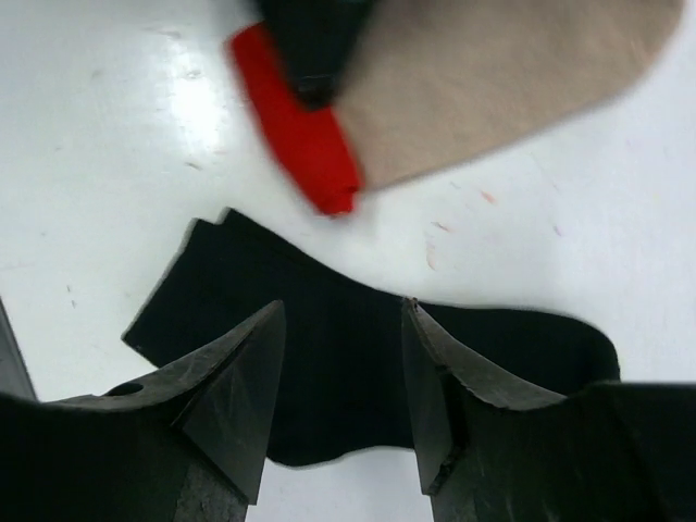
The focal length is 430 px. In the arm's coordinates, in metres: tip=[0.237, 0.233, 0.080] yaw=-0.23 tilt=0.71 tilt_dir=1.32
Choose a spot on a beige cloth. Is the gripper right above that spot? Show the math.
Beige cloth: pixel (452, 78)
Spot straight below the gripper: (345, 272)
Offset right in the image ≈ 0.050 m
Offset up in the image ≈ 0.093 m
Image right, in the arm's axes = (cos(yaw), sin(yaw)) = (cos(-0.23), sin(-0.23)) = (0.974, -0.228)
Image up, in the arm's axes = (-sin(yaw), cos(yaw)) = (0.228, 0.974)
Move = offset right × image right + offset up × image up = 0.050 × (0.974, -0.228) + 0.093 × (0.228, 0.974) = (0.070, 0.079) m
Goal = tip + move = (0.237, 0.233) + (0.070, 0.079) = (0.307, 0.312) m
Distance to move = √(0.070² + 0.079²) = 0.106 m
Lined up (within 0.02 m)? 0.106 ≥ 0.02, so no
